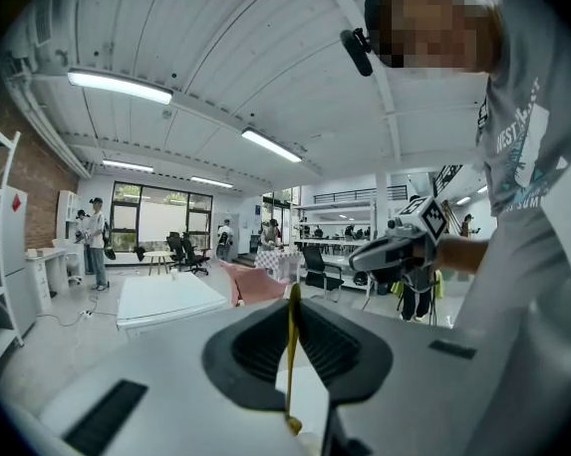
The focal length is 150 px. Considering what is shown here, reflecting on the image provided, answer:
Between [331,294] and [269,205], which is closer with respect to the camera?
[331,294]

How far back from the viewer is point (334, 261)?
2984mm

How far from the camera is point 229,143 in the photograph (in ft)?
8.555

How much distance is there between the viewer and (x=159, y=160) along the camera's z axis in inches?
109.08

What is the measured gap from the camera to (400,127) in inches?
67.66

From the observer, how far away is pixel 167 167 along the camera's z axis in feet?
11.400

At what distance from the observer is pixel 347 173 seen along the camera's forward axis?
11.109 ft

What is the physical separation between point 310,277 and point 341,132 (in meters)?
2.419

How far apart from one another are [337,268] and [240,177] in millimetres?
3530

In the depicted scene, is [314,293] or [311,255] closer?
[311,255]

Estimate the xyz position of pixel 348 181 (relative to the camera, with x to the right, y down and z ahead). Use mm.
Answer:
(2862, -2137, 6381)

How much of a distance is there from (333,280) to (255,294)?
1.331 m

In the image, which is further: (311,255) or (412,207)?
(311,255)

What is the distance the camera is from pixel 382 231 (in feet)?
9.157

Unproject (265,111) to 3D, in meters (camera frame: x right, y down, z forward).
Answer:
(-0.292, -1.622, 1.771)

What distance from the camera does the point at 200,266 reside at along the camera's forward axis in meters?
3.877

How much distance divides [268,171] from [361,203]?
8.385 ft
